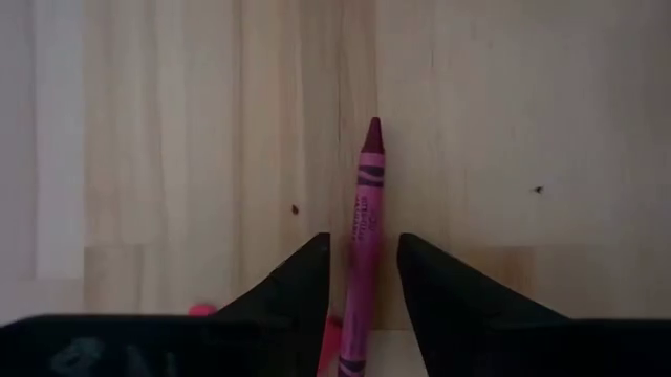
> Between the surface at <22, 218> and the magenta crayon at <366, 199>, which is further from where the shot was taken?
surface at <22, 218>
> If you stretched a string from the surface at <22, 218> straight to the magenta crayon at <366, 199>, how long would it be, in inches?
5.4
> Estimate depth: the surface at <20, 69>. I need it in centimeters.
13.8
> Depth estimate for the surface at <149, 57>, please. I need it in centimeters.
12.8
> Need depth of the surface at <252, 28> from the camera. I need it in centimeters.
12.1
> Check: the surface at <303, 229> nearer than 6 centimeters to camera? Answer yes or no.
no
